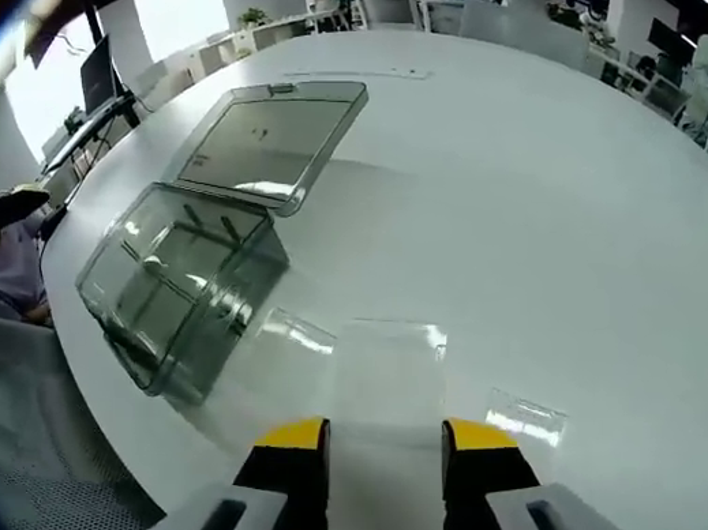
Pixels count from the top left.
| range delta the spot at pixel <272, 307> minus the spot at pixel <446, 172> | -5.6 cm |
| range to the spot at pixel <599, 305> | 14.0 cm |
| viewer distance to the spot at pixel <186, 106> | 52.3 cm |
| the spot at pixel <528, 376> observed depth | 12.6 cm |
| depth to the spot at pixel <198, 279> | 19.2 cm |
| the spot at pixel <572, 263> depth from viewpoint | 16.2 cm |
